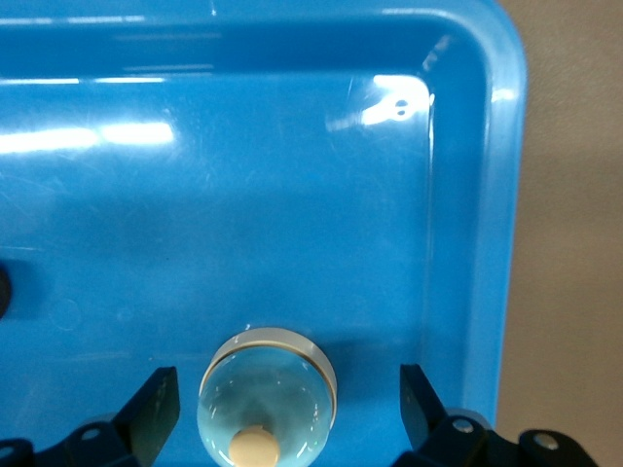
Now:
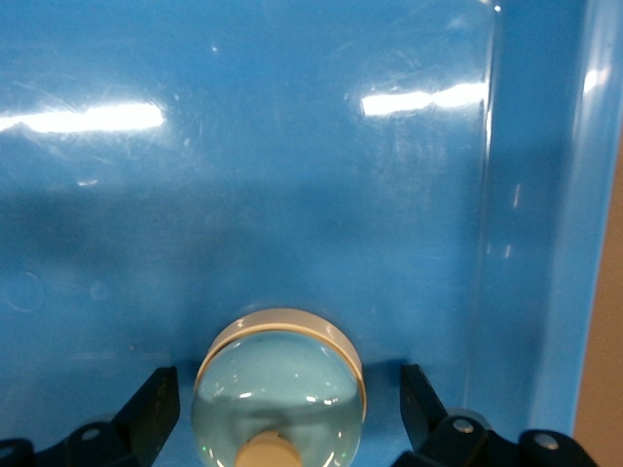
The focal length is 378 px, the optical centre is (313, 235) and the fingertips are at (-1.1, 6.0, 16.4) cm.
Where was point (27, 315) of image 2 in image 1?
[68, 333]
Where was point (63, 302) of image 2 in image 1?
[96, 322]
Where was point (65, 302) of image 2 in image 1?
[98, 322]
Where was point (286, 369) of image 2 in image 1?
[271, 377]
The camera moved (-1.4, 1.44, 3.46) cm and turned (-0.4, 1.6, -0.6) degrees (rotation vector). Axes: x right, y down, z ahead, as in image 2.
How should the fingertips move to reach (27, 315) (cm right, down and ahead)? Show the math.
In image 1: (68, 333)
Lens distortion: small
With the camera's turn undone = (68, 333) rotated by (0.4, -1.6, 0.6) degrees = (52, 329)
Parallax in x = 52 - 27 = 25 px
Pixels from centre = 52 - 313 = -261 px
Depth = (focal length * move right - pixels from centre * move ahead) / parallax = (378 * (-1.4) - (-261) * 3.46) / 25 = (-529.2 - (-903.06)) / 25 = 373.86 / 25 = 15.0 cm
Right of the camera ≈ -11.5 cm
Down from the camera ≈ 3.2 cm
From the fingertips = (right, down, depth) - fingertips = (-11.5, 3.2, 15.0) - (-1.1, 6.0, 16.4) = (-10.4, -2.8, -1.4) cm
If I closed now, would that point be between the fingertips? no
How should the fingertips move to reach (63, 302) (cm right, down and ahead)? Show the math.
In image 1: (96, 322)
Lens distortion: small
With the camera's turn undone = (96, 322) rotated by (0.4, -1.6, 0.6) degrees = (81, 318)
Parallax in x = 81 - 63 = 18 px
Pixels from centre = 81 - 313 = -232 px
Depth = (focal length * move right - pixels from centre * move ahead) / parallax = (378 * (-1.4) - (-232) * 3.46) / 18 = (-529.2 - (-802.72)) / 18 = 273.52 / 18 = 15.2 cm
Right of the camera = (x - centre x) * depth / focal length = (63 - 313) * 15.2 / 378 = -10.1 cm
Down from the camera = (y - centre y) * depth / focal length = (302 - 235) * 15.2 / 378 = 2.7 cm
From the fingertips = (right, down, depth) - fingertips = (-10.1, 2.7, 15.2) - (-1.1, 6.0, 16.4) = (-9.0, -3.3, -1.2) cm
If I closed now, would that point be between the fingertips? no
